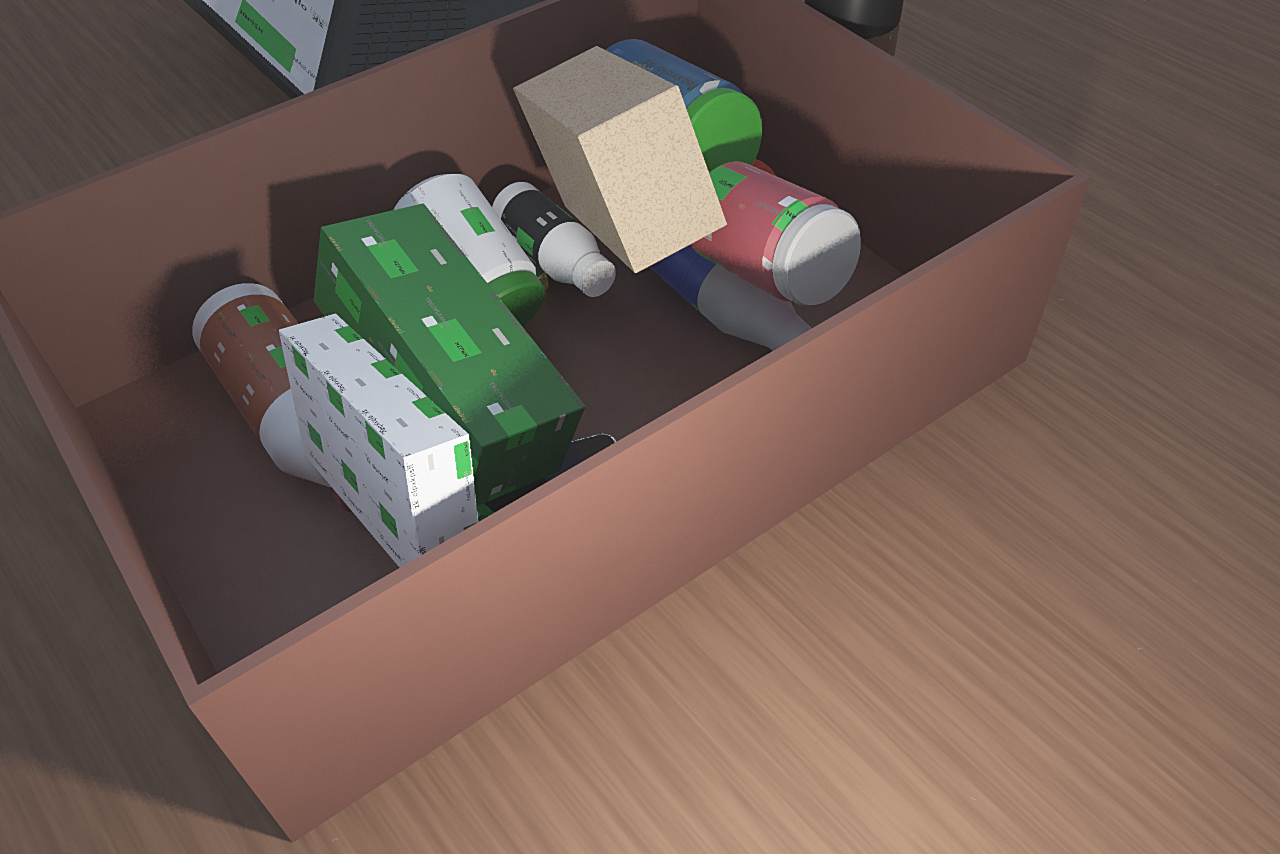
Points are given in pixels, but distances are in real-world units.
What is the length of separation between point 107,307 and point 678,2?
0.515 m

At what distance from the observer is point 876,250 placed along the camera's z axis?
0.900m

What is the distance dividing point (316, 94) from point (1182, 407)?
0.660m

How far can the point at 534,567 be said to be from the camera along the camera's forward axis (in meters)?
0.582

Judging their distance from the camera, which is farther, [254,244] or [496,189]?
[496,189]

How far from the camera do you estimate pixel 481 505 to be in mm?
713

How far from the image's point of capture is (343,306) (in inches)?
28.85

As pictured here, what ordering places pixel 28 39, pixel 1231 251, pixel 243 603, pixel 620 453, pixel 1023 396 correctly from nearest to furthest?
pixel 620 453
pixel 243 603
pixel 1023 396
pixel 1231 251
pixel 28 39

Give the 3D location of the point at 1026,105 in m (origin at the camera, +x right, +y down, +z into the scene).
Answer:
(0.365, -0.303, 1.036)

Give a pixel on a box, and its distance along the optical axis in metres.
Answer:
(450, 342), 0.689 metres

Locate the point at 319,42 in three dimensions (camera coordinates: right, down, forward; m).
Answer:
(-0.319, -0.382, 1.091)

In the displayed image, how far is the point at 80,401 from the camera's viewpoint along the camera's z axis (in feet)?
2.675

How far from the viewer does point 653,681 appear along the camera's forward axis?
2.185 feet

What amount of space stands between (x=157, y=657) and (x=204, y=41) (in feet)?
2.396

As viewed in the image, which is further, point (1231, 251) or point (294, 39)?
point (294, 39)

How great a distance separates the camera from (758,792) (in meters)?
0.620

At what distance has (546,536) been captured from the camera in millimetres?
570

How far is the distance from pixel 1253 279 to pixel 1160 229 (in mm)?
83
